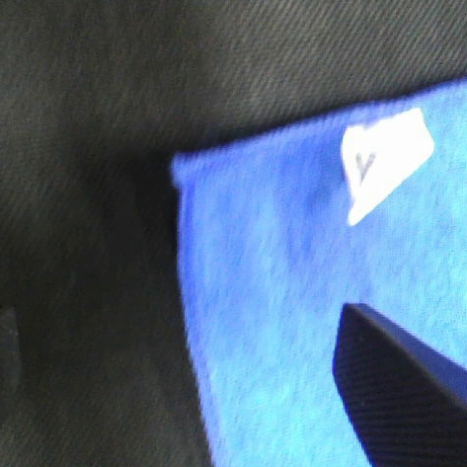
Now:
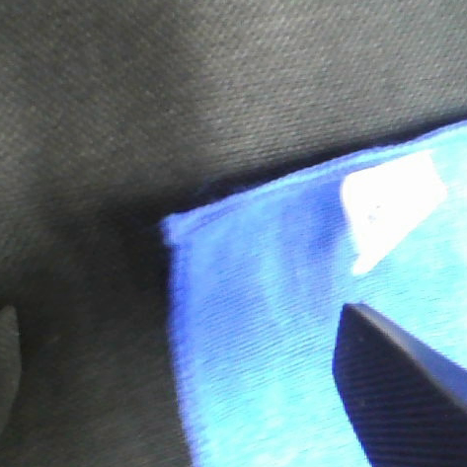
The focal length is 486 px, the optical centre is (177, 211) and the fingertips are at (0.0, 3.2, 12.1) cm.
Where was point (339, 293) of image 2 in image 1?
[332, 243]
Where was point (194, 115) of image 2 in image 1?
[204, 71]
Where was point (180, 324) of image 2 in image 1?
[186, 266]
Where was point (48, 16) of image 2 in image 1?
out of view
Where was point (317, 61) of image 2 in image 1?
[319, 22]
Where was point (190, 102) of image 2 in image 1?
[200, 58]
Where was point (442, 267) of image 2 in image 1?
[432, 222]
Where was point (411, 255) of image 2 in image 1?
[402, 210]
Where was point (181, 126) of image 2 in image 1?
[191, 82]
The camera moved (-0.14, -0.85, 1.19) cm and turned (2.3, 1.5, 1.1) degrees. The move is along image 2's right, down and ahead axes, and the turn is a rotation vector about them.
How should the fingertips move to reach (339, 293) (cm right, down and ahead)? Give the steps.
In image 1: (332, 243)
Lens distortion: small
With the camera's turn undone = (332, 243) rotated by (-2.3, -1.5, -1.1) degrees = (319, 259)
Shift in y = 259 - 293 = -34 px
Pixels from centre = 259 - 211 = 48 px
Depth = (focal length * move down - pixels from centre * move ahead) / shift = (486 * (-0.85) - 48 * 1.19) / (-34) = (-413.1 - 57.12) / (-34) = -470.22 / (-34) = 13.8 cm
Right of the camera = (x - centre x) * depth / focal length = (339 - 177) * 13.8 / 486 = 4.6 cm
Down from the camera = (y - centre y) * depth / focal length = (293 - 211) * 13.8 / 486 = 2.3 cm
From the fingertips = (right, down, depth) - fingertips = (4.6, 2.3, 13.8) - (0.0, 3.2, 12.1) = (4.6, -0.9, 1.7) cm
Between the fingers? no
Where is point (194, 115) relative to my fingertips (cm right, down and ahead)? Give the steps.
In image 1: (204, 71)
Lens distortion: small
With the camera's turn undone = (204, 71) rotated by (-2.3, -1.5, -1.1) degrees = (189, 92)
Shift in y = 92 - 115 = -23 px
Pixels from centre = 92 - 211 = -119 px
Depth = (focal length * move down - pixels from centre * move ahead) / shift = (486 * (-0.85) - (-119) * 1.19) / (-23) = (-413.1 - (-141.61)) / (-23) = -271.49 / (-23) = 11.8 cm
Right of the camera = (x - centre x) * depth / focal length = (194 - 177) * 11.8 / 486 = 0.4 cm
Down from the camera = (y - centre y) * depth / focal length = (115 - 211) * 11.8 / 486 = -2.3 cm
From the fingertips = (right, down, depth) - fingertips = (0.4, -2.3, 11.8) - (0.0, 3.2, 12.1) = (0.4, -5.5, -0.3) cm
Between the fingers? no
